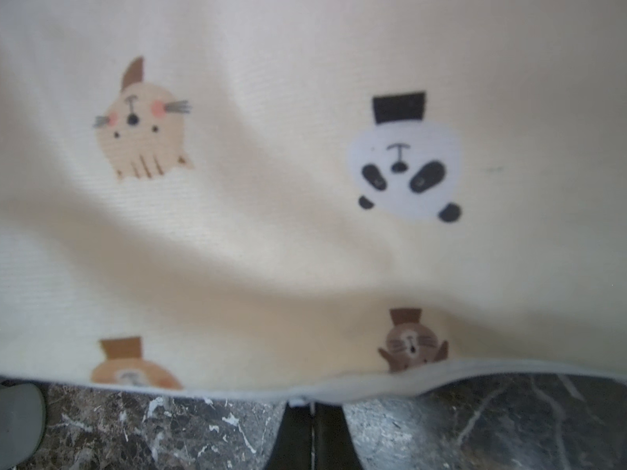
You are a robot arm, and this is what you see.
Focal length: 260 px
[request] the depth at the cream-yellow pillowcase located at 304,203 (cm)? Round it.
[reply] Roughly 9 cm.
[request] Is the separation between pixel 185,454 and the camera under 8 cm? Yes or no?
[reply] no
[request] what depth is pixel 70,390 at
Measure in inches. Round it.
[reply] Approximately 10 in.
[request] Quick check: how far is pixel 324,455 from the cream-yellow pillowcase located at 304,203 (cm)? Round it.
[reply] Around 7 cm, point to point.
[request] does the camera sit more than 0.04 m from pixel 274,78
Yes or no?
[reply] yes
